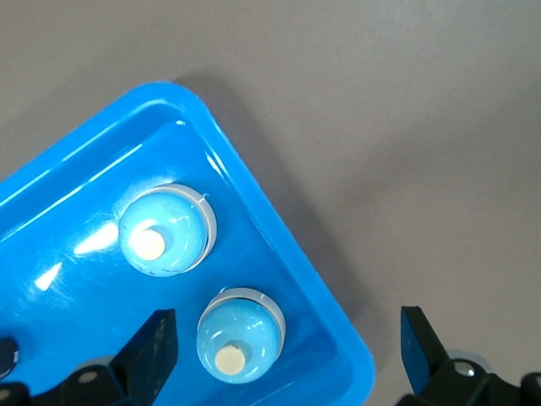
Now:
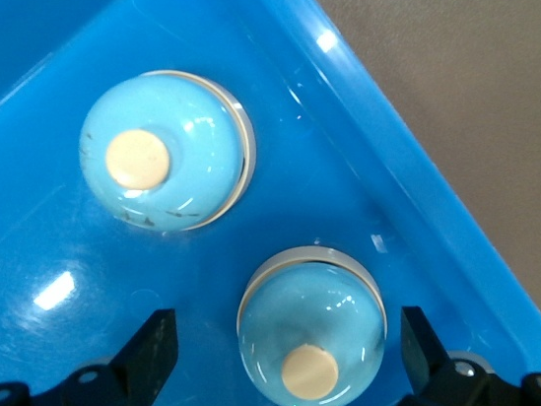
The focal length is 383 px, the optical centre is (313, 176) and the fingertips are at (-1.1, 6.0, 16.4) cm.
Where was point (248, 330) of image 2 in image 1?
[202, 335]
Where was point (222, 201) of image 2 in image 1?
[193, 262]
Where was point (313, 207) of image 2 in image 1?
[247, 265]
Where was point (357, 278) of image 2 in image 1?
[267, 310]
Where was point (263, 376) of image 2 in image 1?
[207, 361]
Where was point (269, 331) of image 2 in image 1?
[212, 336]
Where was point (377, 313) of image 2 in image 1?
[276, 331]
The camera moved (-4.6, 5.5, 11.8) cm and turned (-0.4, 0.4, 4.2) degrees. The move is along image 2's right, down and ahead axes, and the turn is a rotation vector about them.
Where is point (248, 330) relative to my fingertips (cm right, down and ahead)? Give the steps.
Match in image 1: (202, 335)
Lens distortion: small
With the camera's turn undone = (202, 335) rotated by (0.4, -0.4, -4.2) degrees = (211, 340)
Parallax in x = 211 - 248 = -37 px
Pixels from centre = 211 - 313 = -102 px
Depth = (focal length * move right - pixels from centre * move ahead) / parallax = (383 * (-4.6) - (-102) * 11.8) / (-37) = (-1761.8 - (-1203.6)) / (-37) = -558.2 / (-37) = 15.1 cm
Right of the camera = (x - centre x) * depth / focal length = (248 - 313) * 15.1 / 383 = -2.6 cm
Down from the camera = (y - centre y) * depth / focal length = (330 - 176) * 15.1 / 383 = 6.1 cm
From the fingertips = (right, down, depth) - fingertips = (-2.6, 6.1, 15.1) - (-1.1, 6.0, 16.4) = (-1.5, 0.1, -1.3) cm
Between the fingers? yes
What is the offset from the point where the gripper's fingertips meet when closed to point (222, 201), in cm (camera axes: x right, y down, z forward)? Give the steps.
Match in image 1: (193, 262)
Lens distortion: small
With the camera's turn undone = (193, 262) rotated by (0.4, -0.4, -4.2) degrees = (197, 268)
Parallax in y = 268 - 201 = 67 px
Pixels from centre = 268 - 176 = 92 px
Depth = (focal length * move down - pixels from centre * move ahead) / parallax = (383 * 5.5 - 92 * 11.8) / 67 = (2106.5 - 1085.6) / 67 = 1020.9 / 67 = 15.2 cm
Right of the camera = (x - centre x) * depth / focal length = (222 - 313) * 15.2 / 383 = -3.6 cm
Down from the camera = (y - centre y) * depth / focal length = (201 - 176) * 15.2 / 383 = 1.0 cm
From the fingertips = (right, down, depth) - fingertips = (-3.6, 1.0, 15.2) - (-1.1, 6.0, 16.4) = (-2.5, -5.0, -1.2) cm
Between the fingers? no
